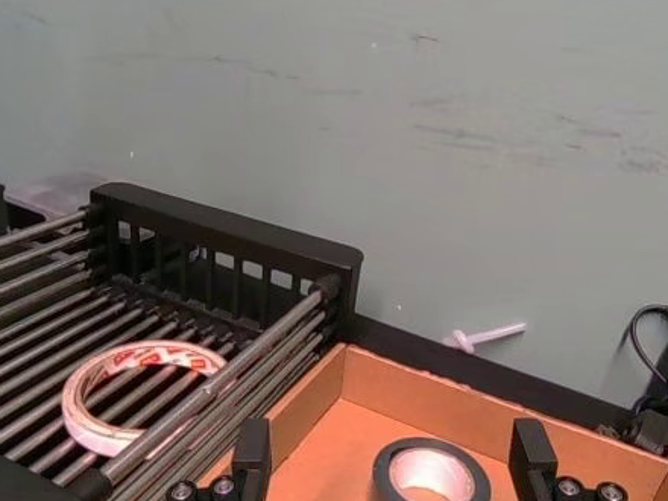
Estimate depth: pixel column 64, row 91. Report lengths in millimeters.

599 millimeters.

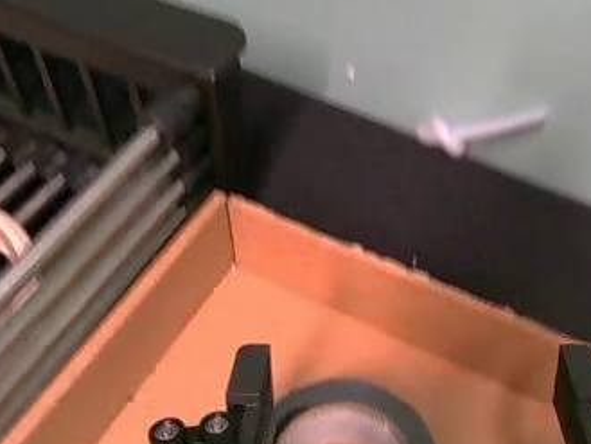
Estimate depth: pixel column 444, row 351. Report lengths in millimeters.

263 millimeters.

